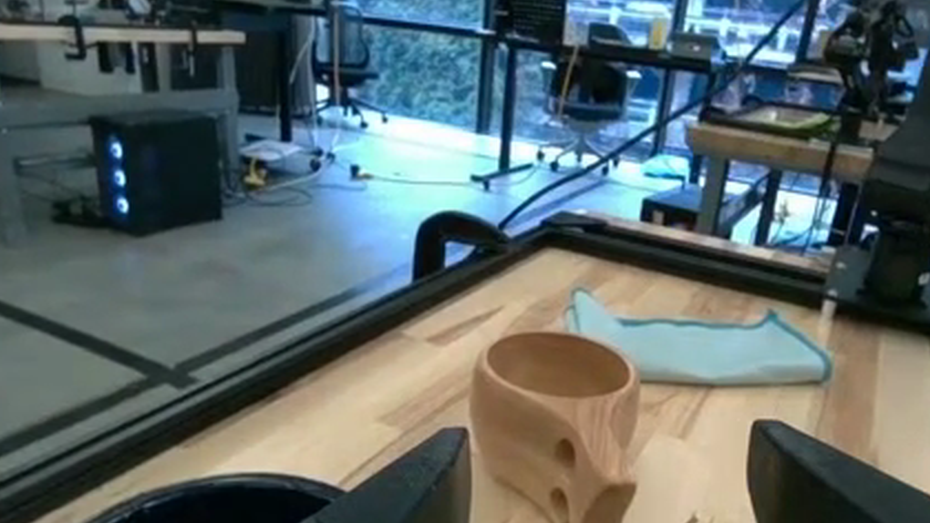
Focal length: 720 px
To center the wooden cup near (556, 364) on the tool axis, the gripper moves 0.2 centimetres left and 11.1 centimetres down.
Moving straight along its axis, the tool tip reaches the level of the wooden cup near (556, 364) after 30.2 centimetres.
